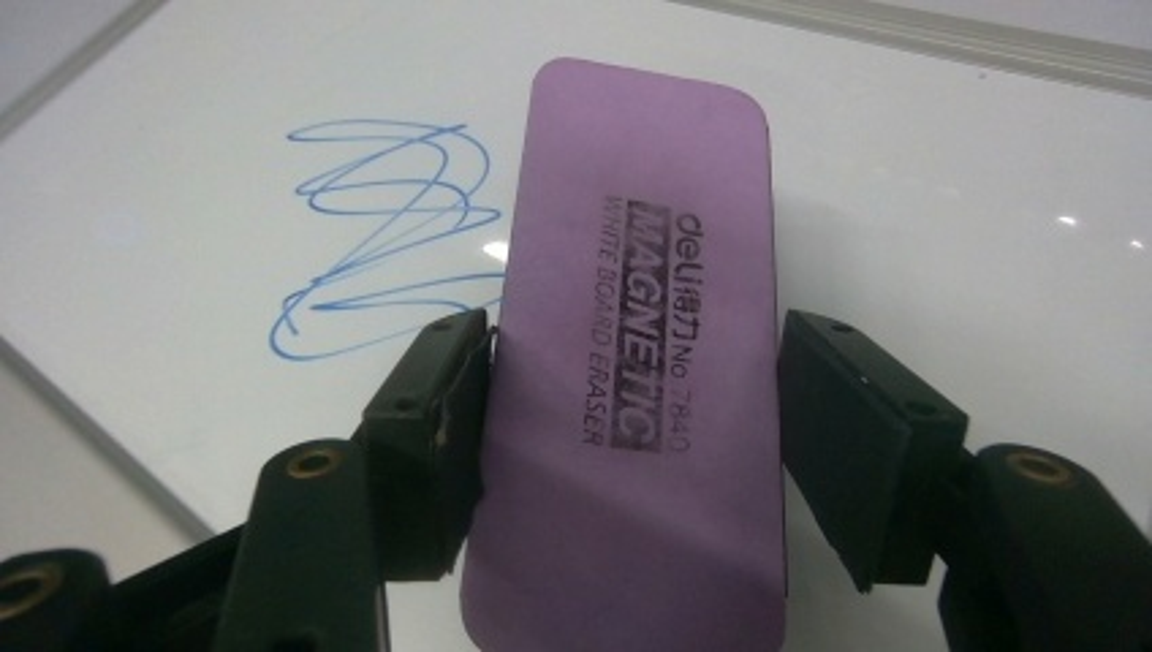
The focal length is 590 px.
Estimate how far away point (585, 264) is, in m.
0.09
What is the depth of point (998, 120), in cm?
17.1
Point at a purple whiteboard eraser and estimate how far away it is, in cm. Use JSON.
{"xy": [626, 558], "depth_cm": 8.0}
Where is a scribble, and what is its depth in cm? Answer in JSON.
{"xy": [414, 275], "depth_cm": 18.8}
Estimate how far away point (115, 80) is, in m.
0.28
